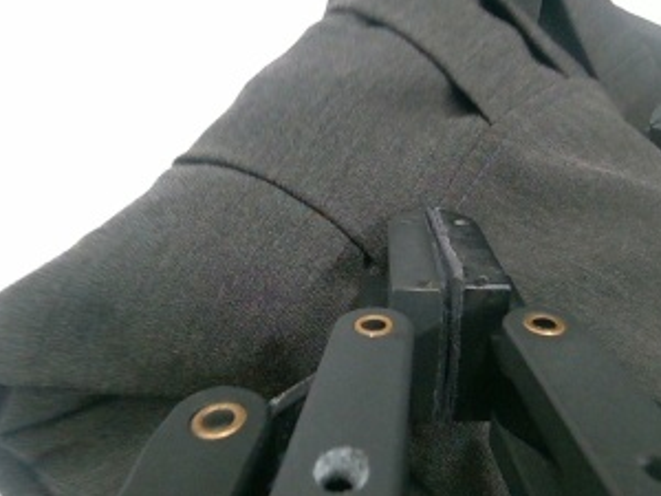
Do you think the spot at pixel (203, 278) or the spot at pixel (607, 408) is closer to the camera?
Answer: spot at pixel (607, 408)
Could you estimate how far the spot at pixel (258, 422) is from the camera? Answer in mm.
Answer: 63
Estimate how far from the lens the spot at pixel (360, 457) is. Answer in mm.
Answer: 54
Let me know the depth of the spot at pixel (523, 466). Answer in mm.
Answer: 63
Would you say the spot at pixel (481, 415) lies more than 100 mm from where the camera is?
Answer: no
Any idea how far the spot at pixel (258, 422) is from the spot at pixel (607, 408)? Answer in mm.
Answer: 44
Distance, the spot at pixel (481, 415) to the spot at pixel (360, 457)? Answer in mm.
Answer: 34
